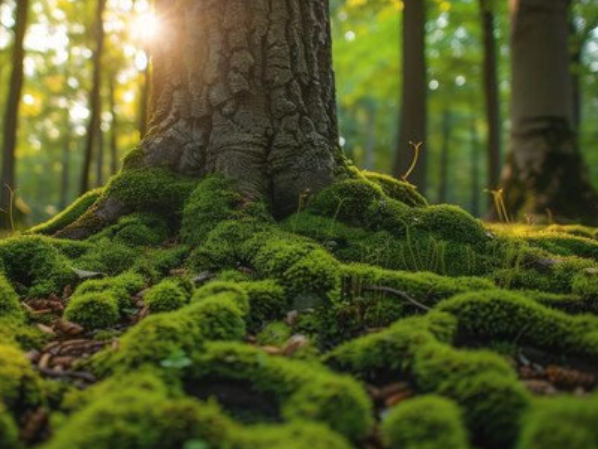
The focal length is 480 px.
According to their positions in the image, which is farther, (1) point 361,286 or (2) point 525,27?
(2) point 525,27

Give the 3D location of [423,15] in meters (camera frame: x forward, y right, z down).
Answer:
(7.74, 1.89, -3.22)

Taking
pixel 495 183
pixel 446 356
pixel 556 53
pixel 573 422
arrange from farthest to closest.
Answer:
pixel 495 183, pixel 556 53, pixel 446 356, pixel 573 422

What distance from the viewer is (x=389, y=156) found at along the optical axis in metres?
33.0

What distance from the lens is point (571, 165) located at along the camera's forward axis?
651 cm

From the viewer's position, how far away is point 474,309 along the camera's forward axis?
2.24 m

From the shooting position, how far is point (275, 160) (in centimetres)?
351

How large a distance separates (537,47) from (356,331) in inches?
240

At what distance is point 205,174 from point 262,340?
176cm

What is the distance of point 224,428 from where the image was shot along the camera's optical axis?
1.46 m

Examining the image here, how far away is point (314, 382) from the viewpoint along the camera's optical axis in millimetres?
1693

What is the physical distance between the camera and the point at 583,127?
20.7 meters

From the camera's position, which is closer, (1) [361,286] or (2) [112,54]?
(1) [361,286]

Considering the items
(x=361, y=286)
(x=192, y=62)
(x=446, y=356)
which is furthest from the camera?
(x=192, y=62)

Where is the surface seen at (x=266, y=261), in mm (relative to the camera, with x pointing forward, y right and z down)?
(2671, -188, 207)

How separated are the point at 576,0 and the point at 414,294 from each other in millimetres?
6796

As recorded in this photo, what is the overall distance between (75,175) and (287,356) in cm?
4634

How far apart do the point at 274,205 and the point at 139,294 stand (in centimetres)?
129

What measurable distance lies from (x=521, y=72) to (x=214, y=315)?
635 cm

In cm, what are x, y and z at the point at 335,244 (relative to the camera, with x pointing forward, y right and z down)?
(313, 23, 13)

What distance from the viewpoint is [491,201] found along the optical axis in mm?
8800

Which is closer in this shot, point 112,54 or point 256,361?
point 256,361

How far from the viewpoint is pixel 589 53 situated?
17913 millimetres
